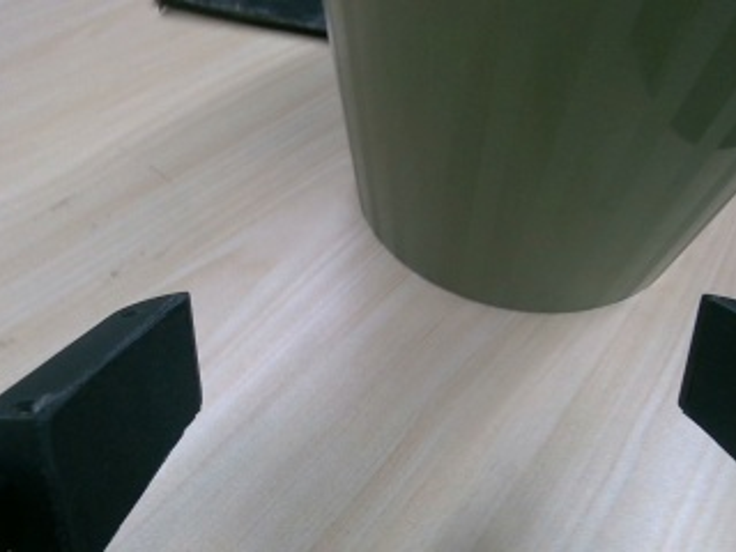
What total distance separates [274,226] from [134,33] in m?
0.222

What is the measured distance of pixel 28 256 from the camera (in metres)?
0.230

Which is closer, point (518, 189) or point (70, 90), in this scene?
point (518, 189)

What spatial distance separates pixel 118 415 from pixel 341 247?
0.167m

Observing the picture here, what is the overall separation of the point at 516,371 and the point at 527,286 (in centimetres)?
3.3

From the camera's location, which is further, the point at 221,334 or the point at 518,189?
the point at 221,334

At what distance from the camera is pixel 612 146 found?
0.418ft

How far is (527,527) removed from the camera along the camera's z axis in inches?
6.13

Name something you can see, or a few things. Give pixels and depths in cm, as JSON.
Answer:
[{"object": "bin wall", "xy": [576, 139], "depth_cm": 12.8}]

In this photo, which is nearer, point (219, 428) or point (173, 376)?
point (173, 376)

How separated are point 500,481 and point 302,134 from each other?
0.667 ft

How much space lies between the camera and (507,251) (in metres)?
0.173

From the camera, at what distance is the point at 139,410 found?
70 millimetres

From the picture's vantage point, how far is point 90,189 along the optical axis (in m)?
0.255

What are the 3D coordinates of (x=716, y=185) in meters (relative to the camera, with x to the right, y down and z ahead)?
(0.105, -0.027, 0.143)

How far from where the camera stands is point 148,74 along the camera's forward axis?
321 mm

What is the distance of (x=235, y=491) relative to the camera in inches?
6.55

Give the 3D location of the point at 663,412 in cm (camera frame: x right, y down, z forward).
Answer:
(10.8, 5.0, 17.6)
